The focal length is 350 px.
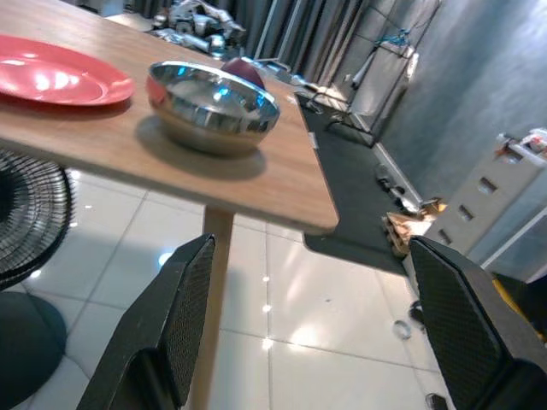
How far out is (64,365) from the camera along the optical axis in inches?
33.81

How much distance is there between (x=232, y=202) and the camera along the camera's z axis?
35.5 cm

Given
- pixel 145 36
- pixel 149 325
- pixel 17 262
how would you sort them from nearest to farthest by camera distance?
pixel 149 325
pixel 17 262
pixel 145 36

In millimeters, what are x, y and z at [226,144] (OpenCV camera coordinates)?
(-56, -65, 399)

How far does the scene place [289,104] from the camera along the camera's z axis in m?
0.722

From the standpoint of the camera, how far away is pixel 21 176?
0.608 meters

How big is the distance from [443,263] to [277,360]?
1104 mm

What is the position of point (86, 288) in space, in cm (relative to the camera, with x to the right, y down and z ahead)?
(-57.3, 26.5, 104.7)

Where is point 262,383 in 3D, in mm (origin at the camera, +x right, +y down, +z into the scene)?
(-34, 529, 1001)

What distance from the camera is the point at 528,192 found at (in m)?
1.226

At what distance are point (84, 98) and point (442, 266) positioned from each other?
0.450m

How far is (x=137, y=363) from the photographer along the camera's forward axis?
0.064 meters

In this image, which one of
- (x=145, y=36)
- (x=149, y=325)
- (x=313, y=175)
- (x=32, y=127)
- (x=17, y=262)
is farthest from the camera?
(x=145, y=36)

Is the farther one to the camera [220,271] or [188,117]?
[220,271]

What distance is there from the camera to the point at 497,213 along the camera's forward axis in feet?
4.313

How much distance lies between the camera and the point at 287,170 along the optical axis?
17.36 inches

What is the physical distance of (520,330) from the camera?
69 millimetres

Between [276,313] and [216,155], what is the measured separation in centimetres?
94.2

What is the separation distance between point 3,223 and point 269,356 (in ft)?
2.622

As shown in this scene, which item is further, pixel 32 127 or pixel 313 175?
pixel 313 175

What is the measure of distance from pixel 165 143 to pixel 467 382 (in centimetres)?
36.9

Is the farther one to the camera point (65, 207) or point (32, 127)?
point (65, 207)

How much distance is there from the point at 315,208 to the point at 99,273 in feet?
3.164
